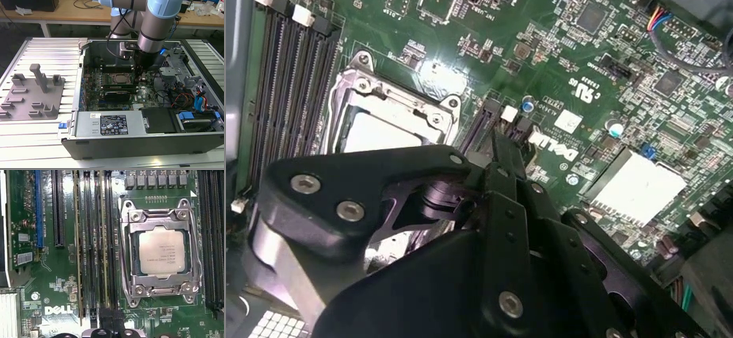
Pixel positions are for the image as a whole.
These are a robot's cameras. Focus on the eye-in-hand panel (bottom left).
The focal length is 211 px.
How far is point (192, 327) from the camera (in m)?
0.205
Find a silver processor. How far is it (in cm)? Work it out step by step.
Pixel: (160, 251)
Endpoints: (160, 226), (162, 275)
Size in pixels = √((162 - 160)² + (275 - 226)²) = 49 px
Physical size ≈ 4.7 cm
Distance from the camera = focal length · physical size / size in pixels = 211 · 4.7 / 49 = 20.2 cm
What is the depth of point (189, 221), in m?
0.205
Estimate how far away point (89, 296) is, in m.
0.199
